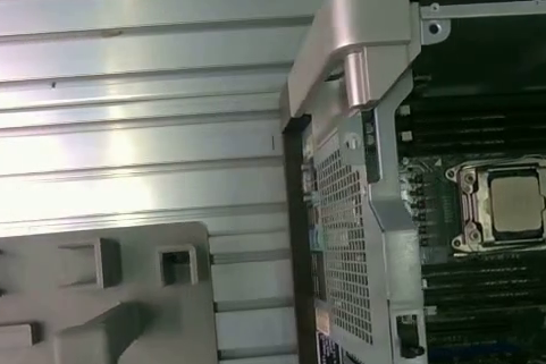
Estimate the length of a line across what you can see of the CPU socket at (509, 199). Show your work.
True span: about 7.1 cm
Endpoints: (506, 160), (513, 249)
Span in pixels = sqrt((513 - 506)^2 + (249 - 160)^2) = 89 px
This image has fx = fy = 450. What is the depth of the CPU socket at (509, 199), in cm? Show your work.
Distance = focal length * true span / span in pixels = 450 * 7.1 / 89 = 35.9 cm
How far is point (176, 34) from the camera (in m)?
0.379
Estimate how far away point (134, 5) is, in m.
0.378
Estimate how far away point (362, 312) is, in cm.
24.3
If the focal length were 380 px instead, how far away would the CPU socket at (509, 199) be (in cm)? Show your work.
Distance = focal length * true span / span in pixels = 380 * 7.1 / 89 = 30.3 cm
